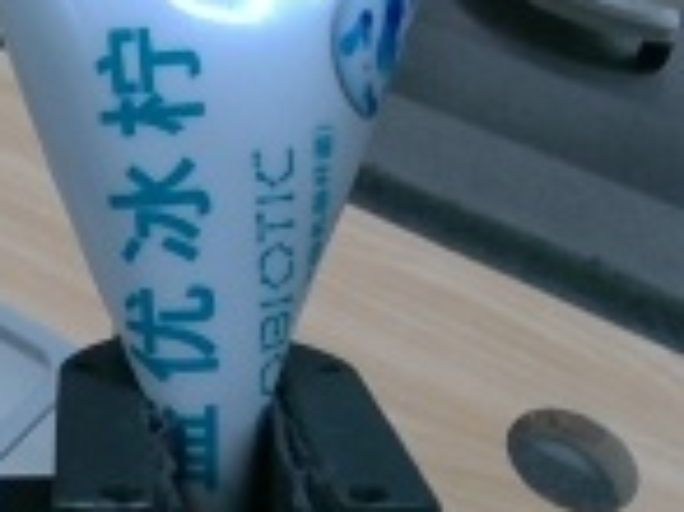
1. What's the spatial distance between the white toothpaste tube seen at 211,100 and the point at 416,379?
13.7 inches
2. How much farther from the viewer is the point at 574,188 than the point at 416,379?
46.0 inches
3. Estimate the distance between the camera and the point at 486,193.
60.3 inches
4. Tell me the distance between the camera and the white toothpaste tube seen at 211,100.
3.0 inches
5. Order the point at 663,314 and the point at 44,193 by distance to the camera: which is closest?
the point at 44,193
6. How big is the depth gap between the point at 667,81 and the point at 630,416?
56.7 inches
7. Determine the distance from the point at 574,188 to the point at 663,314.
9.8 inches
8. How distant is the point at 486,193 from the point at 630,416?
43.9 inches
